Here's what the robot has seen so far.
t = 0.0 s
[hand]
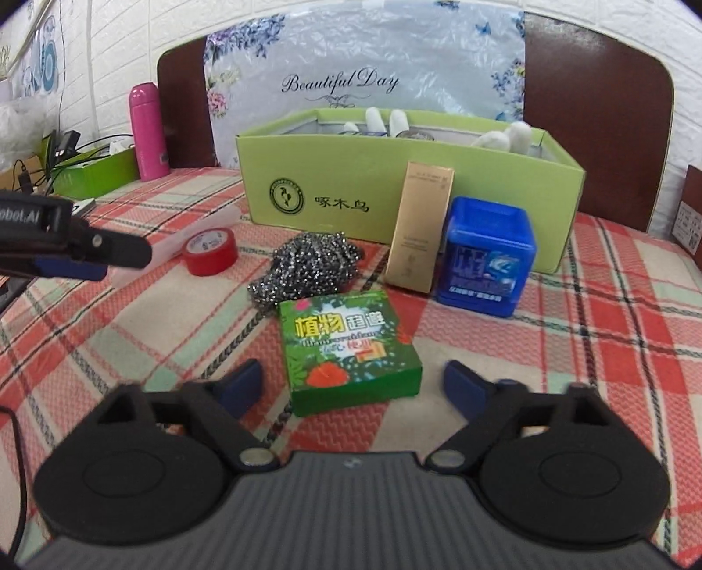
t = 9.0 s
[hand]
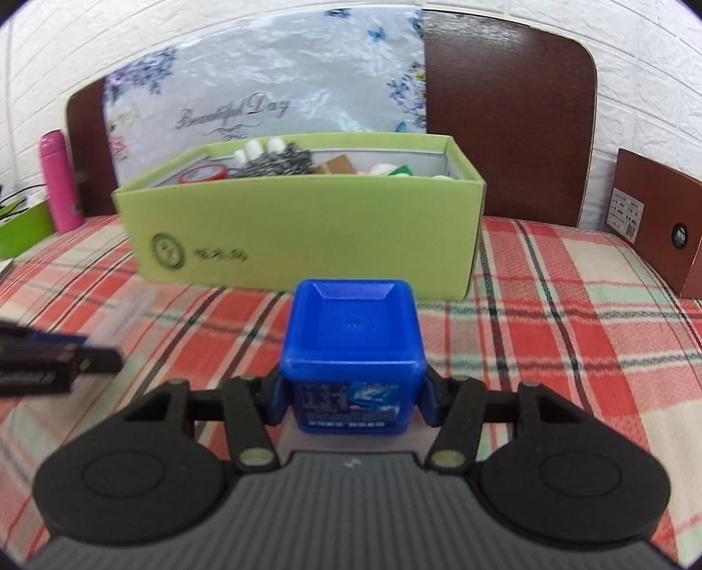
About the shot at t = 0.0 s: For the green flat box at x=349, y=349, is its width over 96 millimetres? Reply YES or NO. NO
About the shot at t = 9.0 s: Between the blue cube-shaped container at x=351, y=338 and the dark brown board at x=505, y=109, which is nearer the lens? the blue cube-shaped container
